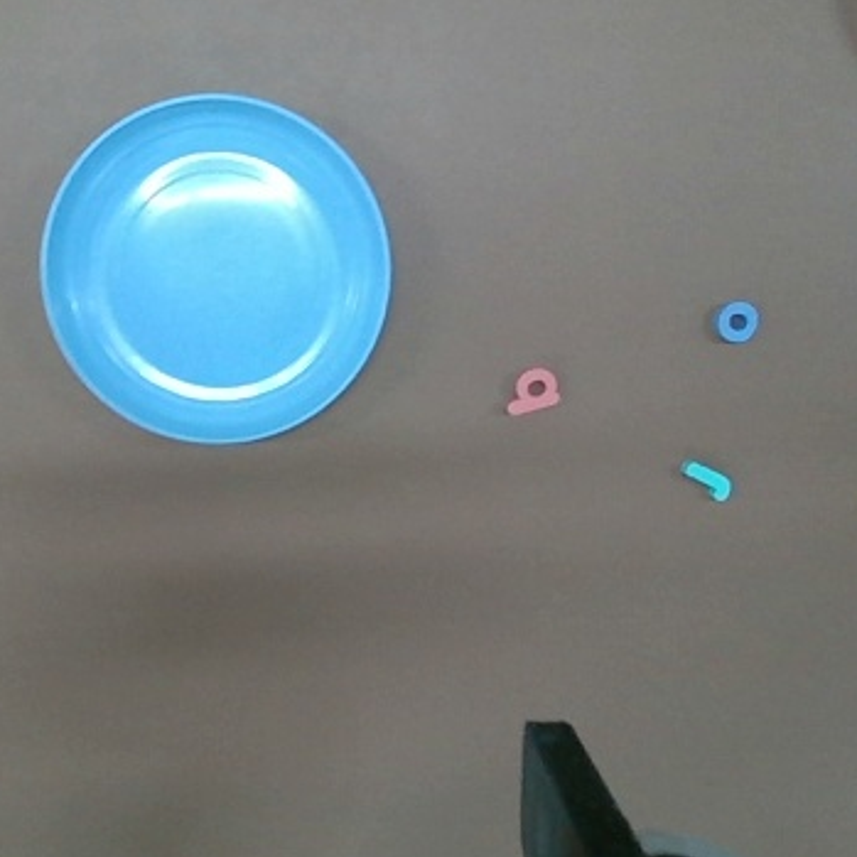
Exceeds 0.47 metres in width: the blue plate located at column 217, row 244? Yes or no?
no

